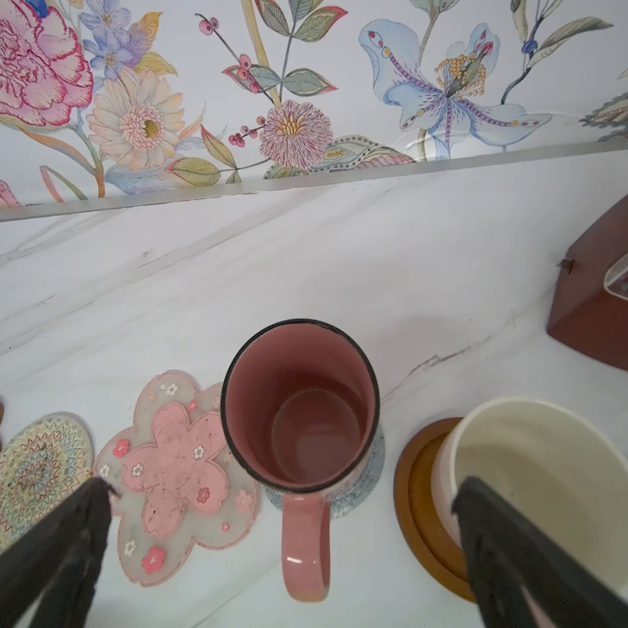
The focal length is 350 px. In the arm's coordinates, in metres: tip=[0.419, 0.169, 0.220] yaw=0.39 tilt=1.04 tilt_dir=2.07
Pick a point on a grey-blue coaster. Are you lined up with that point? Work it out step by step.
Grey-blue coaster: pixel (360, 492)
Where the gripper would land if lowered vertically: (309, 512)
Error right in the image ~ 0.029 m
Error up in the image ~ 0.016 m
Image right, in the arm's axes = (cos(yaw), sin(yaw)) = (cos(0.39), sin(0.39)) = (0.925, 0.380)
Image up, in the arm's axes = (-sin(yaw), cos(yaw)) = (-0.380, 0.925)
Move = error right * image right + error up * image up = 0.029 * (0.925, 0.380) + 0.016 * (-0.380, 0.925) = (0.021, 0.026) m
New position = tip + move = (0.419, 0.169) + (0.021, 0.026) = (0.440, 0.195) m
Length of the move = sqrt(0.021**2 + 0.026**2) = 0.033 m
Lined up (within 0.02 m)? 0.033 >= 0.02, so no
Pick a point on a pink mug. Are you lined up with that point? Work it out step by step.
Pink mug: pixel (300, 402)
Where the gripper would land if lowered vertically: (309, 512)
Error right in the image ~ -0.013 m
Error up in the image ~ 0.080 m
Image right, in the arm's axes = (cos(yaw), sin(yaw)) = (cos(0.39), sin(0.39)) = (0.925, 0.380)
Image up, in the arm's axes = (-sin(yaw), cos(yaw)) = (-0.380, 0.925)
Move = error right * image right + error up * image up = -0.013 * (0.925, 0.380) + 0.080 * (-0.380, 0.925) = (-0.042, 0.069) m
New position = tip + move = (0.419, 0.169) + (-0.042, 0.069) = (0.377, 0.238) m
Length of the move = sqrt((-0.042)**2 + 0.069**2) = 0.081 m
Lined up (within 0.02 m)? 0.081 >= 0.02, so no
